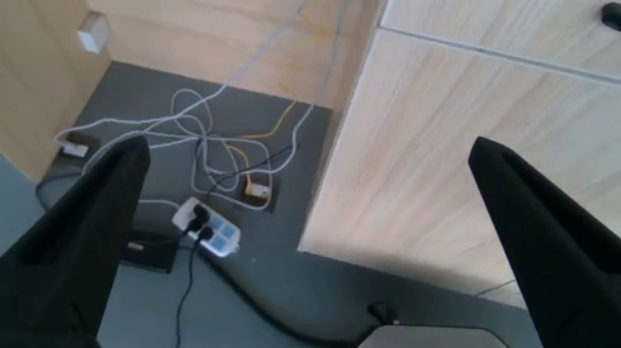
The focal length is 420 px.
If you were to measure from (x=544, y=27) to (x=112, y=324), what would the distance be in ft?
3.130

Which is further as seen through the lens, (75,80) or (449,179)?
(75,80)

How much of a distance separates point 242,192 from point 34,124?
518 mm

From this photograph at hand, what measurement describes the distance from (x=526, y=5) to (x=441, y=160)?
24.5 cm

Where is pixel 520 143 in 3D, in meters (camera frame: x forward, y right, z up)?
(0.508, 0.243, 0.036)

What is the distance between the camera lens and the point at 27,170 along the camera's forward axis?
3.163 ft

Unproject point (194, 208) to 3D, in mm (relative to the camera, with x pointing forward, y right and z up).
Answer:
(994, -276, -81)

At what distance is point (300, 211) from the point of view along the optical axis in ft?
3.543

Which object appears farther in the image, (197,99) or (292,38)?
(197,99)

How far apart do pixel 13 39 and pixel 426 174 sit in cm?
85.8

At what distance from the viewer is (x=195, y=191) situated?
3.462 feet

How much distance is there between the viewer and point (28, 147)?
0.951 m

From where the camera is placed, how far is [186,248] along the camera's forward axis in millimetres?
999

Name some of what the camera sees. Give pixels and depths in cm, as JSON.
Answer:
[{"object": "power strip", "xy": [209, 230], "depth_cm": 100.5}]

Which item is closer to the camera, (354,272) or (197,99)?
(354,272)

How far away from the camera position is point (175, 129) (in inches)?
44.03

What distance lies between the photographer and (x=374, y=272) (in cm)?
104.1

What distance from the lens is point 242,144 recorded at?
112.7 centimetres
